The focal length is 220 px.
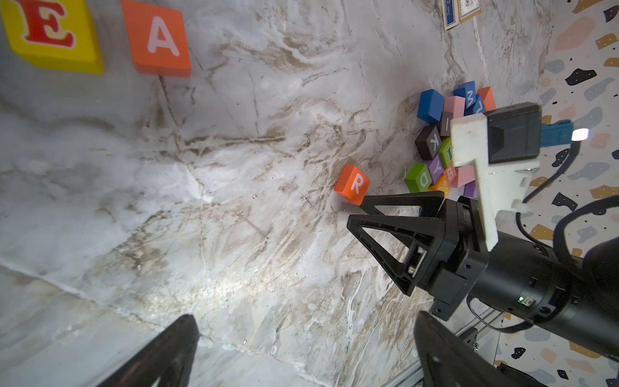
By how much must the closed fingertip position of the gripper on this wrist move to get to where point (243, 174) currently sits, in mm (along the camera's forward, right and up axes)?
(80, -50, 71)

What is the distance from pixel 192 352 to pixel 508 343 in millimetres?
863

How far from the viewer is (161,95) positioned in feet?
0.462

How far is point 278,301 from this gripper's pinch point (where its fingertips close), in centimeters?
12.4

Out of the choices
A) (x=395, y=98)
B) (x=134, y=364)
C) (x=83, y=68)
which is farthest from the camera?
(x=395, y=98)

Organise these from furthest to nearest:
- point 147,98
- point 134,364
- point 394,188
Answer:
point 394,188 > point 147,98 > point 134,364

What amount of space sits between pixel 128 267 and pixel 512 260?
276 mm

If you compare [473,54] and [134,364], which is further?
[473,54]

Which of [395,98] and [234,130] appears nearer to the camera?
[234,130]

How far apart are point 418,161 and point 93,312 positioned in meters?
0.348

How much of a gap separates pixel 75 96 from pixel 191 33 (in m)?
0.076

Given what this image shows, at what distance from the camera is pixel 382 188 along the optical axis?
26.5cm

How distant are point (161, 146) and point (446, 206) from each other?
0.763ft

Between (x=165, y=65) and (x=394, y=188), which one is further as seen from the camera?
(x=394, y=188)

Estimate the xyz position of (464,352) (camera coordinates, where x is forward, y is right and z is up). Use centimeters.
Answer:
(6.9, 5.0, -4.5)

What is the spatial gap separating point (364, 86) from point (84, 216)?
248mm

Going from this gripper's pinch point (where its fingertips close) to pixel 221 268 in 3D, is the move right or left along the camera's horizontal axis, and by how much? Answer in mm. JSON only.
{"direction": "left", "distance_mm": 69}

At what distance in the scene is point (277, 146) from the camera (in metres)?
0.187

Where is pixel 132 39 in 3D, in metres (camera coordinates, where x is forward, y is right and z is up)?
(0.120, -0.095, 0.083)

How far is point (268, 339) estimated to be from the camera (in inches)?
8.29

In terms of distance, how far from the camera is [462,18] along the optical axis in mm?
268

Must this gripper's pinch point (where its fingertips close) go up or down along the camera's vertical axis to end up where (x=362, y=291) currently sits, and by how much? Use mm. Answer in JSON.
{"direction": "down", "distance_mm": 55}

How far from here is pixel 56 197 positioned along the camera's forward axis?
0.122 metres

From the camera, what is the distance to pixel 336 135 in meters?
0.218

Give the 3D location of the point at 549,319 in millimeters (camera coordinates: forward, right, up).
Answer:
(155, 174, -79)

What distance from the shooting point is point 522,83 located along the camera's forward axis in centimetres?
44.0

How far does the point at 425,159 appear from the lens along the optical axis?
11.61 inches
